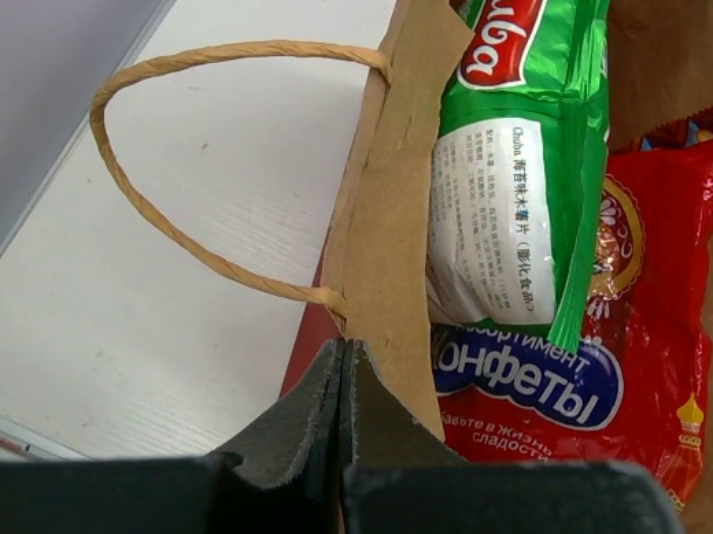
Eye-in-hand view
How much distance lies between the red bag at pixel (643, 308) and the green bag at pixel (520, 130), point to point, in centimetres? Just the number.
14
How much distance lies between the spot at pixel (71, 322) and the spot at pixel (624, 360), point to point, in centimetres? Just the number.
35
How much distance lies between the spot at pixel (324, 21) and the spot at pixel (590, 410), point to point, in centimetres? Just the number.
36
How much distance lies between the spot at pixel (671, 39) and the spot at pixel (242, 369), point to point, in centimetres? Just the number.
32
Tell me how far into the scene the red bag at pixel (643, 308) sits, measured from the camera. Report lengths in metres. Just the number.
0.25
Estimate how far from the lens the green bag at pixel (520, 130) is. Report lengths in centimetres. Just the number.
17
